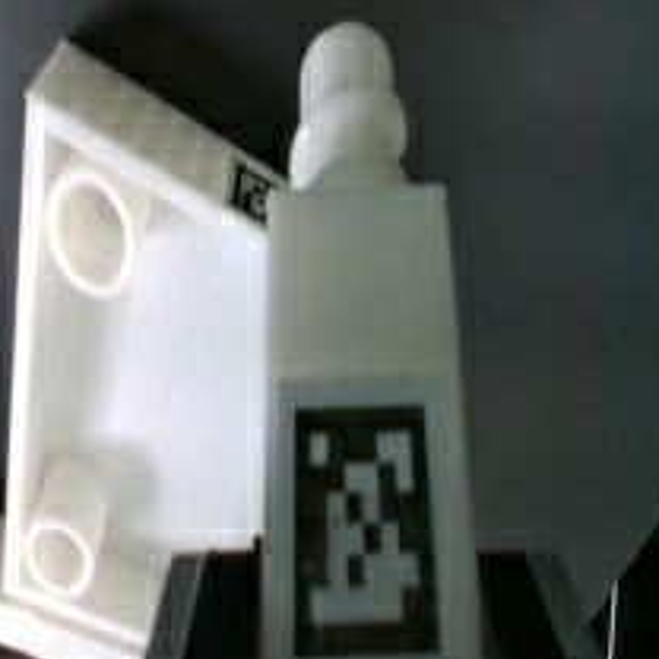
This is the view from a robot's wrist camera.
farthest of the surface at column 220, row 55 and the surface at column 96, row 460:
the surface at column 96, row 460
the surface at column 217, row 42 depth from viewpoint:
19.6 cm
distance between the surface at column 641, row 521 and the surface at column 581, row 74:
16.6 cm
proximity winner the surface at column 581, row 74 vs the surface at column 641, row 521:
the surface at column 581, row 74
true distance the surface at column 217, row 42 to the surface at column 96, row 460:
14.2 cm
distance to the surface at column 204, row 372 minus distance to the surface at column 58, row 217:
4.1 cm
